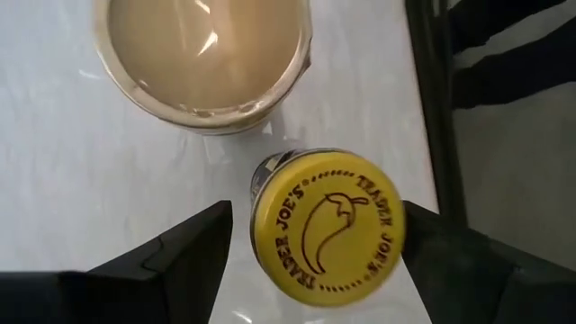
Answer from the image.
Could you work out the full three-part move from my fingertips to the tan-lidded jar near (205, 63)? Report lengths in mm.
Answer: 34 left; 54 up; 10 back
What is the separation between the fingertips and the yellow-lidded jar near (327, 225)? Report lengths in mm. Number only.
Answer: 27
